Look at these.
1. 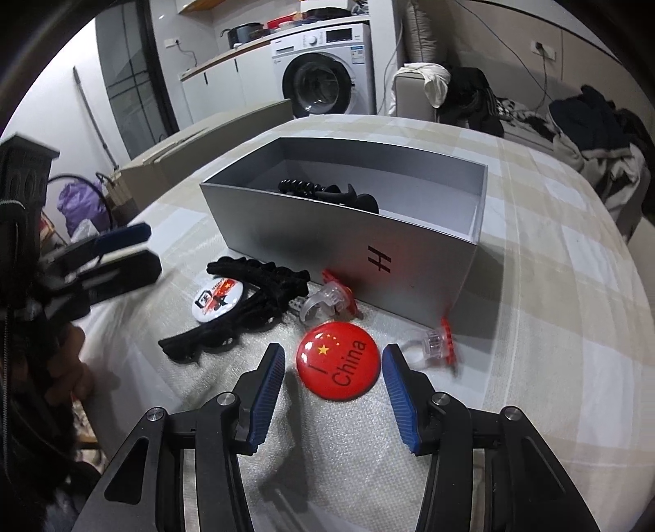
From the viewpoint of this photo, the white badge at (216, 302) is one hundred fifty-four millimetres away.
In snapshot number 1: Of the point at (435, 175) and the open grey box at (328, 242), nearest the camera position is the open grey box at (328, 242).
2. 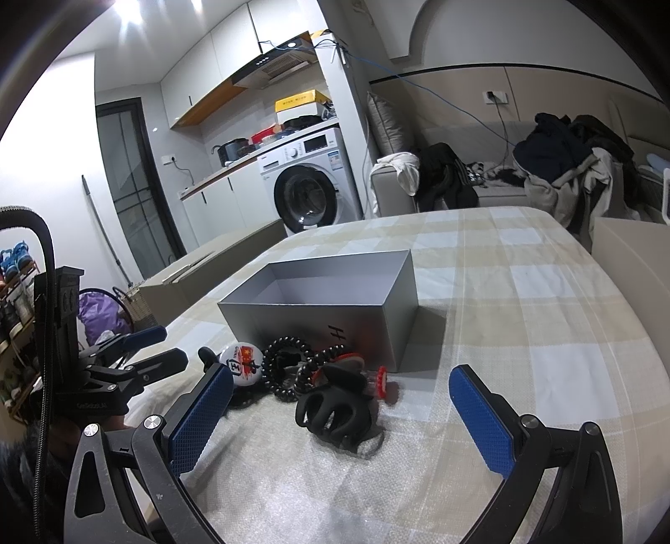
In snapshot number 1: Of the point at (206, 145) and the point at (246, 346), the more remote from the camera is the point at (206, 145).
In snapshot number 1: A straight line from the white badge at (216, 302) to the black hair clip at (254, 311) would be thirty-five millimetres long.
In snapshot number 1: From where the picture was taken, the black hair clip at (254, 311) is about one hundred forty-one millimetres away.
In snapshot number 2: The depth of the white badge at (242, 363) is two hundred nine millimetres.
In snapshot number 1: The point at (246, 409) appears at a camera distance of seventy-one millimetres.
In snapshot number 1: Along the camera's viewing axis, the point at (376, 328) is one hundred forty millimetres out.
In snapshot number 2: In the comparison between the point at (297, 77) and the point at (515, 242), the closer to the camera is the point at (515, 242).
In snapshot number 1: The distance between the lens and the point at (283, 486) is eighty-seven millimetres.
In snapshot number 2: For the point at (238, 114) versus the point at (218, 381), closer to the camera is the point at (218, 381).
